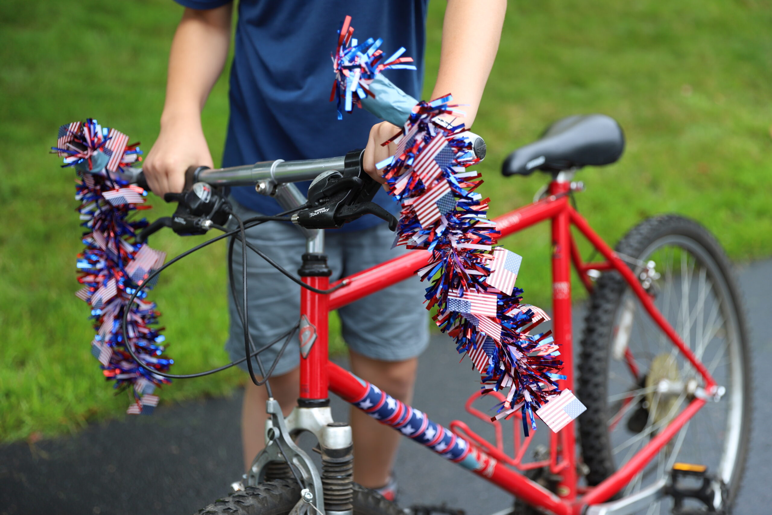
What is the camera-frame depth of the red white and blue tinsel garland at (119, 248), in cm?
208.7
